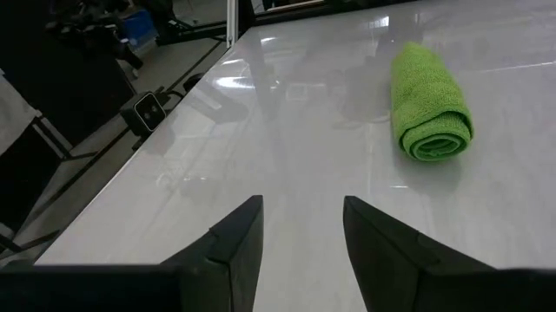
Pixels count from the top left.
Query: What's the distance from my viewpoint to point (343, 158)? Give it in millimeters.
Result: 267 mm
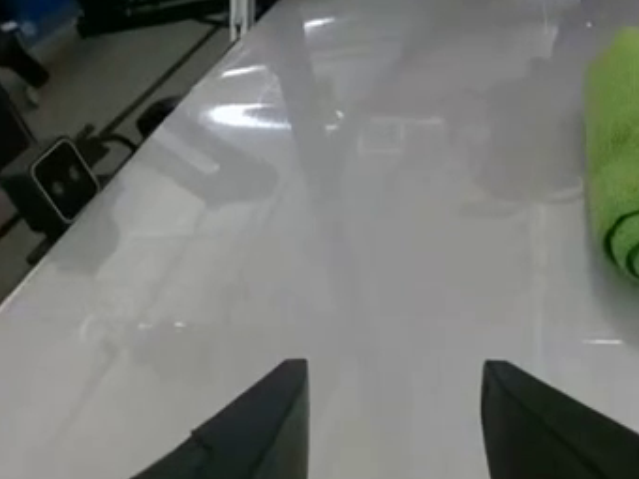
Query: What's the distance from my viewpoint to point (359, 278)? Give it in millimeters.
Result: 285 mm
